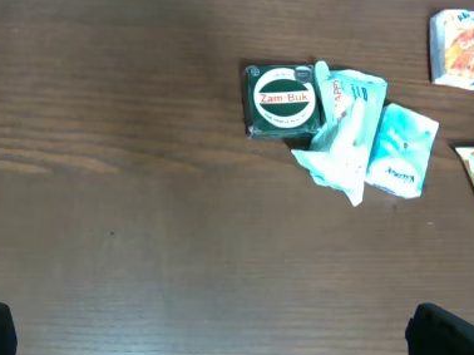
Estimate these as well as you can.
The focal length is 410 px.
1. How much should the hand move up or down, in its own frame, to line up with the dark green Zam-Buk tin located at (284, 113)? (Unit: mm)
The TCP, moving up or down in the gripper's frame to center on the dark green Zam-Buk tin located at (284, 113), needs to go 30 mm down.
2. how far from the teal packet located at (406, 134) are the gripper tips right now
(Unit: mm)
The fingertips are 332 mm from the teal packet located at (406, 134).
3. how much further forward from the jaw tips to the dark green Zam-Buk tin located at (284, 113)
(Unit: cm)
Approx. 28.1 cm.
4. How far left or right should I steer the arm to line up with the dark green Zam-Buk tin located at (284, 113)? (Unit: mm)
I'd say 68 mm to the right.
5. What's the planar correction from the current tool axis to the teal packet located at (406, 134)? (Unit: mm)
To line the gripper up with the teal packet located at (406, 134) in its own frame, it should move 179 mm to the right and 48 mm down.
